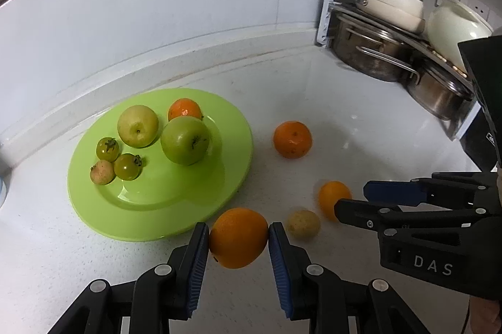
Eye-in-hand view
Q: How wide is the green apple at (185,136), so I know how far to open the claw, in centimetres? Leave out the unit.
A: 4.7
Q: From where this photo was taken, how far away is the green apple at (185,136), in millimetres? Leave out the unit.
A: 201
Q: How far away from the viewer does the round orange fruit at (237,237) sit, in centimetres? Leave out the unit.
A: 11.0
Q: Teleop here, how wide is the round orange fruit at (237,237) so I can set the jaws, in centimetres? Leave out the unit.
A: 3.4
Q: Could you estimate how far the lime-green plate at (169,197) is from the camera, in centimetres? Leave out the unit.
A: 20.8
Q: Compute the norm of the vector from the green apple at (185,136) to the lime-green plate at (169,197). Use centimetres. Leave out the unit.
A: 6.0
